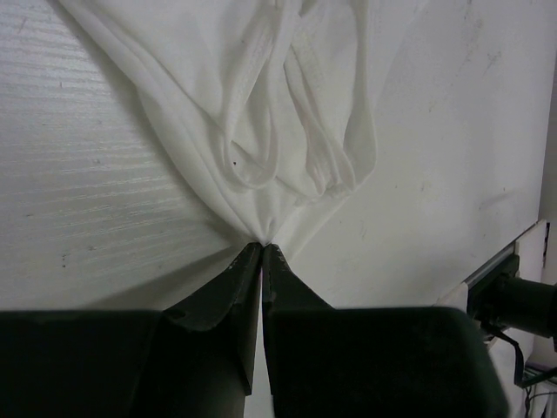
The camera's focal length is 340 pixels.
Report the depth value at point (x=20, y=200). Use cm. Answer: 9.8 centimetres
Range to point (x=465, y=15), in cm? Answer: 28.5 centimetres
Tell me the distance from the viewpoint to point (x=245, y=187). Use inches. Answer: 5.6 inches
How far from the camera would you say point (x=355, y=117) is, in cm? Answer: 18.5 centimetres
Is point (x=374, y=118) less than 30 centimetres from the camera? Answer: yep
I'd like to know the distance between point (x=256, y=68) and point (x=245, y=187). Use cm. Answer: 4.7 centimetres
